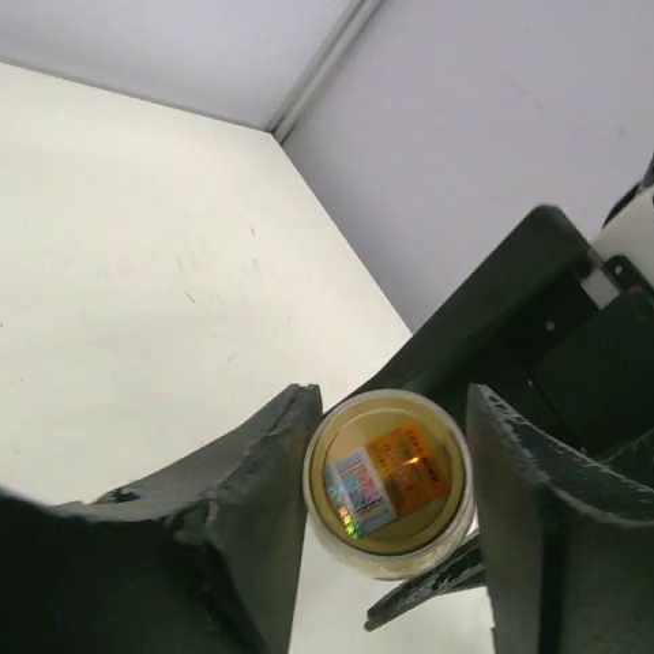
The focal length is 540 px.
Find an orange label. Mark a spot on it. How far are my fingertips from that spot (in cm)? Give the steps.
Where the fingertips would meet: pixel (392, 397), depth ~ 14.9 cm
Orange label: pixel (401, 455), depth ~ 12.4 cm
Ahead = object depth - fingertip depth = 12.4 - 14.9 = -2.5 cm
Right of the fingertips ~ 0.2 cm
Down from the fingertips ~ 1.0 cm
Total distance = sqrt(ahead**2 + right**2 + down**2) = sqrt((-2.5)**2 + 0.2**2 + 1.0**2) = 2.7 cm
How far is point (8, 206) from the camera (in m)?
0.402
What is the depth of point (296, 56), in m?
0.729
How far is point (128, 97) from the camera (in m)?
0.597
